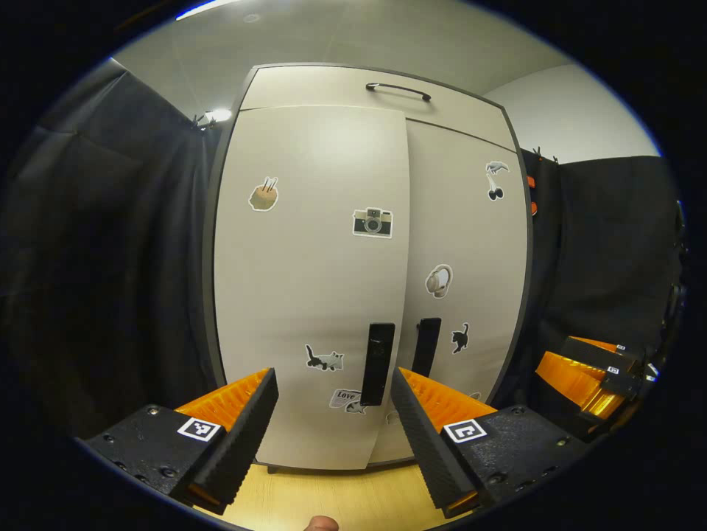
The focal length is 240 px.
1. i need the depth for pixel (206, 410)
0.075 m
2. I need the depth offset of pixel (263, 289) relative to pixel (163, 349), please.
-0.228 m
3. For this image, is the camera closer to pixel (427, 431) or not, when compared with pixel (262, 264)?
yep
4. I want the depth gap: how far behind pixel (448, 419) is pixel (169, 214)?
0.433 m
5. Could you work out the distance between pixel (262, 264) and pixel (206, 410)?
0.172 m
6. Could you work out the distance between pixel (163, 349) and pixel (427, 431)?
0.698 m
